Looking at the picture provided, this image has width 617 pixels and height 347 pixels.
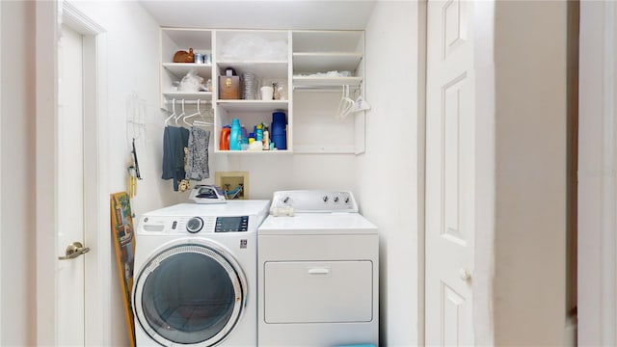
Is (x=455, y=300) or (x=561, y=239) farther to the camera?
(x=455, y=300)

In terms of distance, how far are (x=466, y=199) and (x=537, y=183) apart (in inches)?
27.8

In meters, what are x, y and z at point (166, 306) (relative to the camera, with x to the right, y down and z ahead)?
(-0.85, 0.80, 1.70)

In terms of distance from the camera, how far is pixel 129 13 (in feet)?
6.04

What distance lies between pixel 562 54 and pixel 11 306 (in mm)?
608

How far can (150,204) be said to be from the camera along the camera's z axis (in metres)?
2.07

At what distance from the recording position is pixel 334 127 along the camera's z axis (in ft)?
8.66

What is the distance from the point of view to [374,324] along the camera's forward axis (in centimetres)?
165

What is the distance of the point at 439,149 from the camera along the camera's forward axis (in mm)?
1090

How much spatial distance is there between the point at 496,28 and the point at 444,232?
0.93 m

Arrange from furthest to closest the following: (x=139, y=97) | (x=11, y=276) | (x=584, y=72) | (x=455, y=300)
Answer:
(x=139, y=97) → (x=455, y=300) → (x=11, y=276) → (x=584, y=72)

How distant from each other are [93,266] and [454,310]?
1.78 metres

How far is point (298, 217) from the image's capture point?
2119 millimetres

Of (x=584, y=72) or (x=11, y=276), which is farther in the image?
(x=11, y=276)

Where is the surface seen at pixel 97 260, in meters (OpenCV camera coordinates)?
(-1.16, 0.48, 1.55)

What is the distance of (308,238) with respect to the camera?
65.1 inches

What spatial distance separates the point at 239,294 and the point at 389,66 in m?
1.54

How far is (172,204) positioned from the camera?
2438 mm

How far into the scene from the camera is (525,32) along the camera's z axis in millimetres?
255

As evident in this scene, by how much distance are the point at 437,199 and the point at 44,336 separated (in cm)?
113

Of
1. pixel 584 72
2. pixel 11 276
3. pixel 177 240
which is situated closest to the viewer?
pixel 584 72

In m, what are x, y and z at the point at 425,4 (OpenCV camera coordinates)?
(0.49, -0.71, 1.19)
